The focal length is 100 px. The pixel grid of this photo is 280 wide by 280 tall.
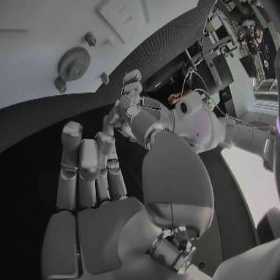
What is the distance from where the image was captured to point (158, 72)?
1.212 m

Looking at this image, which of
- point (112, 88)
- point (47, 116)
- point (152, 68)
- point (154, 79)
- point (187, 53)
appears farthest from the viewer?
point (154, 79)

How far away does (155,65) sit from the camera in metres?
0.481

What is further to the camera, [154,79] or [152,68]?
[154,79]

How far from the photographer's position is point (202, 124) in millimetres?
222

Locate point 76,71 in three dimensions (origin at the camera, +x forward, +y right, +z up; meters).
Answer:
(0.129, -0.105, 0.095)

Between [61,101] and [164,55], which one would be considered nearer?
[61,101]

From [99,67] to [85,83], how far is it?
0.170ft

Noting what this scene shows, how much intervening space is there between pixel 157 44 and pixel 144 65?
0.120m

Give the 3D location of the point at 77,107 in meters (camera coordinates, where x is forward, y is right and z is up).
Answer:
(0.296, -0.217, 0.096)

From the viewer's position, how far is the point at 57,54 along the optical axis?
3.57 inches

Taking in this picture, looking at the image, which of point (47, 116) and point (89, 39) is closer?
point (89, 39)

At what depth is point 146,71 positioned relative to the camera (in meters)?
0.486

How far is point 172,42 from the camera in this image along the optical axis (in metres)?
0.328

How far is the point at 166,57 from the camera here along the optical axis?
0.459 metres

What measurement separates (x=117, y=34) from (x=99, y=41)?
38 millimetres

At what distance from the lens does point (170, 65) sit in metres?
1.172

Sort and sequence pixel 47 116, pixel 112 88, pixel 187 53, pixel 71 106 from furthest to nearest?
pixel 187 53 → pixel 112 88 → pixel 71 106 → pixel 47 116

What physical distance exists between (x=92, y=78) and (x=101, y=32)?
120mm

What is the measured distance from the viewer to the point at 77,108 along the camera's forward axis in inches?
11.89

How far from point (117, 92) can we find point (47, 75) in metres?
0.411

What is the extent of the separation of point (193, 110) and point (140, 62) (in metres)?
0.250

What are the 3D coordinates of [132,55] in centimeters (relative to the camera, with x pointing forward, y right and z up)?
(25.9, -1.7, 20.7)
